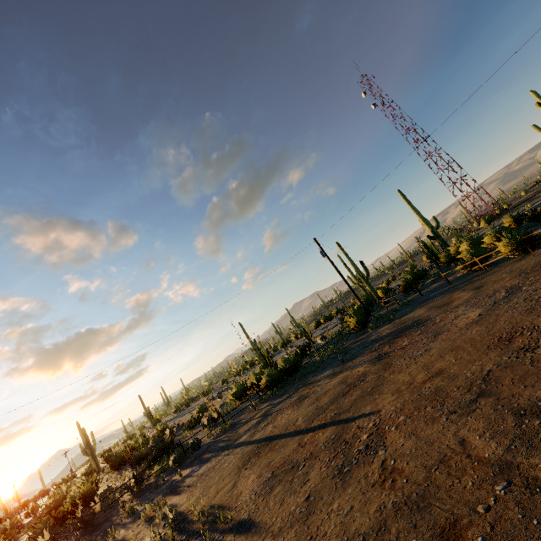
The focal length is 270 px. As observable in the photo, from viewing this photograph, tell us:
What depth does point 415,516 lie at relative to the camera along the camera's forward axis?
3582 mm

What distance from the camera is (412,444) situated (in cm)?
495

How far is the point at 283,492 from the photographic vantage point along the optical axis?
6141 millimetres

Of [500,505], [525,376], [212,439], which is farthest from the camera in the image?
[212,439]

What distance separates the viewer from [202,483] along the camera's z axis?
10.1 meters

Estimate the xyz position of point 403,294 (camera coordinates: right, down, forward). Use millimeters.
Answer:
(13497, 2442, 27422)

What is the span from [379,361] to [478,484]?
8.02 m

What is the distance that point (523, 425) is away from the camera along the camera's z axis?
3.81 metres

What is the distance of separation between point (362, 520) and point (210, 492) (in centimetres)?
685

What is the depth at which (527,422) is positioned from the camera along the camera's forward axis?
3818mm

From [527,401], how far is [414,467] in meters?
2.02

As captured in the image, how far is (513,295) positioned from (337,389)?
6.97 m

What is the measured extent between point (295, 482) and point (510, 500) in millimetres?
4464

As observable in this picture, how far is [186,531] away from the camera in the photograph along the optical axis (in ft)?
23.8

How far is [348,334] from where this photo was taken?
2303 cm

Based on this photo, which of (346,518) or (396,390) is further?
(396,390)

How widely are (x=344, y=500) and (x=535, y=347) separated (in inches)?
188

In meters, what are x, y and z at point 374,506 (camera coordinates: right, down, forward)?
(1.60, 3.61, 4.13)

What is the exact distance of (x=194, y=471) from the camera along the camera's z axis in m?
12.1

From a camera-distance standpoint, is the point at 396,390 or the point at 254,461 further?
the point at 254,461

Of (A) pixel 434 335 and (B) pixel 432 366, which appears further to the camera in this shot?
(A) pixel 434 335

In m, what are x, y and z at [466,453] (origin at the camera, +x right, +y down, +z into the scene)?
(2.92, 2.73, 4.03)

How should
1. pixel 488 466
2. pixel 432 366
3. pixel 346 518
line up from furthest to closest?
pixel 432 366 → pixel 346 518 → pixel 488 466
